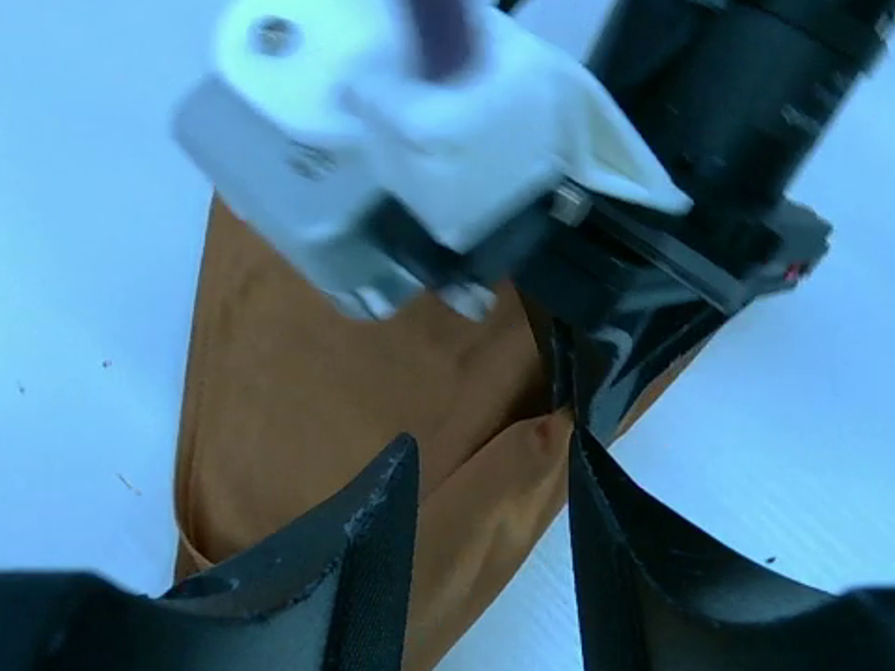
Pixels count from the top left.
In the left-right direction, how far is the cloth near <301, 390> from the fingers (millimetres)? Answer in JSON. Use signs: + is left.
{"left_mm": 68}
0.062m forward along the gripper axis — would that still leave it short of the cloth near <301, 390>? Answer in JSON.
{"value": true}
